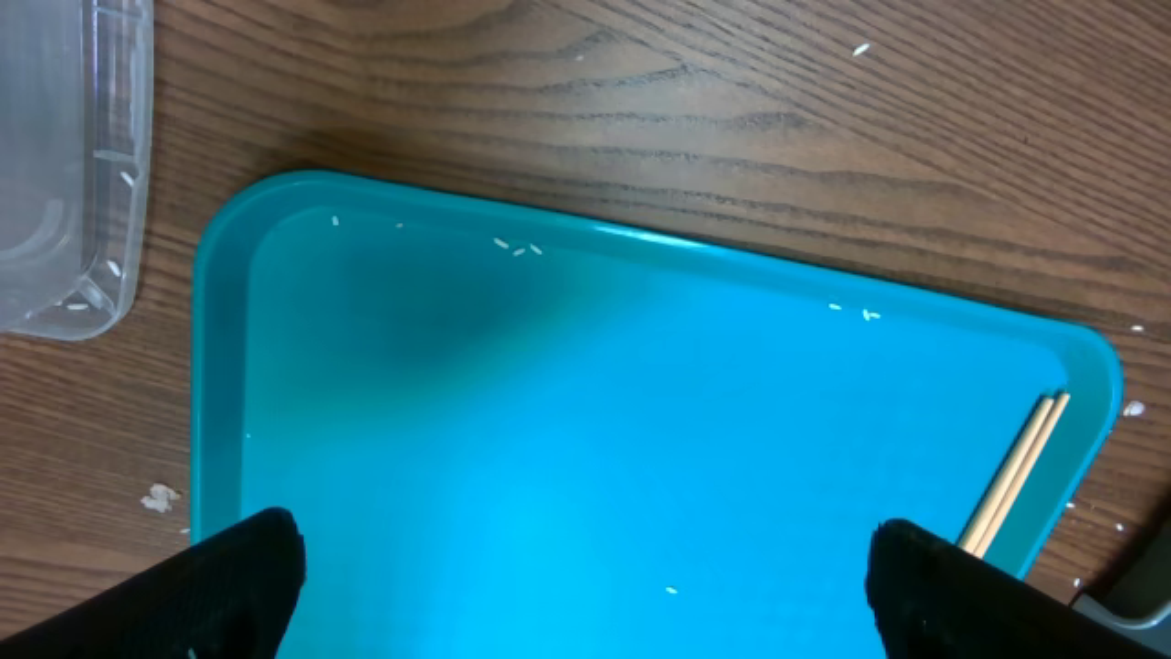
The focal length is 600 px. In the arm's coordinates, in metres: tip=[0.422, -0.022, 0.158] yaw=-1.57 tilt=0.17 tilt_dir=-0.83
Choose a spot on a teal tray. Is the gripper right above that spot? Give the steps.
Teal tray: at (591, 436)
Spot straight below the gripper: (537, 282)
Offset right in the picture ≈ 0.023 m
Offset up in the picture ≈ -0.074 m
Picture right, in the arm's axes = (cos(yaw), sin(yaw)) = (cos(-1.57), sin(-1.57)) = (0.001, -1.000)
Picture up, in the arm's axes = (-sin(yaw), cos(yaw)) = (1.000, 0.001)
Move = offset right · picture right + offset up · picture up = 0.023 · (0.001, -1.000) + (-0.074) · (1.000, 0.001) = (-0.074, -0.023) m
New position = tip + move = (0.422, -0.022) + (-0.074, -0.023) = (0.348, -0.045) m
Length of the move = √((-0.074)² + (-0.023)²) = 0.077 m
Lined up (within 0.02 m)? 0.077 ≥ 0.02, so no
